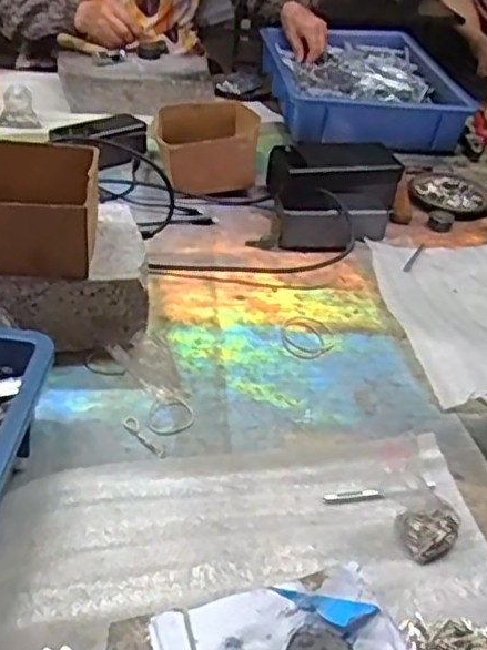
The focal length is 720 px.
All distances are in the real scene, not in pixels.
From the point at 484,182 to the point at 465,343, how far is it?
389 mm

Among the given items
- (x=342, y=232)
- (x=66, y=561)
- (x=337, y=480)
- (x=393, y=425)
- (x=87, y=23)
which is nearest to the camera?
(x=66, y=561)

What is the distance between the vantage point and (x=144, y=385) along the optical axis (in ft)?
2.02

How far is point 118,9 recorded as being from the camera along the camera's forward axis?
1.18 metres

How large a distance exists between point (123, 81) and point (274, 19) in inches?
15.36

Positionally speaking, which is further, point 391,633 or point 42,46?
point 42,46

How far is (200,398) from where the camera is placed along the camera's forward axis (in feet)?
2.02

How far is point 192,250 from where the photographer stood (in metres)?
0.80

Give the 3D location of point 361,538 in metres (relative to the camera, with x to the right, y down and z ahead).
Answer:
(0.084, 0.152, 0.515)

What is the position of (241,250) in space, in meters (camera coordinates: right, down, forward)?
(-0.003, -0.085, 0.819)

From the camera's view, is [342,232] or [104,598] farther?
[342,232]

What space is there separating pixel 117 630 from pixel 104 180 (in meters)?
0.62

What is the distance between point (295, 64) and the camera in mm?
1276

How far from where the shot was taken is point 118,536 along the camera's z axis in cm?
48.0

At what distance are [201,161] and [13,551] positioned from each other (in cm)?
54.3

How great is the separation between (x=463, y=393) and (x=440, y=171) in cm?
46.4

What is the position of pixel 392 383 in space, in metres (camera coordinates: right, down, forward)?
(0.136, 0.053, 0.662)

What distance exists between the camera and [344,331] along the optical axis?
2.345ft

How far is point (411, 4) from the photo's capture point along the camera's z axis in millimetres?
1971

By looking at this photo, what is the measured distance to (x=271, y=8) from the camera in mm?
1300

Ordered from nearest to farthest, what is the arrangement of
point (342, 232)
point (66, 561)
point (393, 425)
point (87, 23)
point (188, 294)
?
point (66, 561) → point (393, 425) → point (188, 294) → point (342, 232) → point (87, 23)

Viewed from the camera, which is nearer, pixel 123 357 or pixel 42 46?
pixel 123 357

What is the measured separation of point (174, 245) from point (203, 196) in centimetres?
10.9
